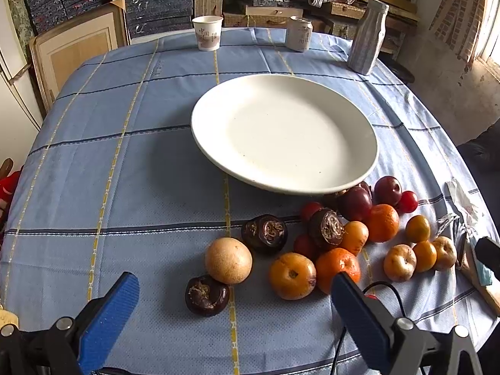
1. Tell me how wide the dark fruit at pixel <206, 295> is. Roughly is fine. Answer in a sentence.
I'd say 4 cm.
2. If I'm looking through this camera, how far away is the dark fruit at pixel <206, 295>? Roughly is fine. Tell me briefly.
About 20 cm from the camera.
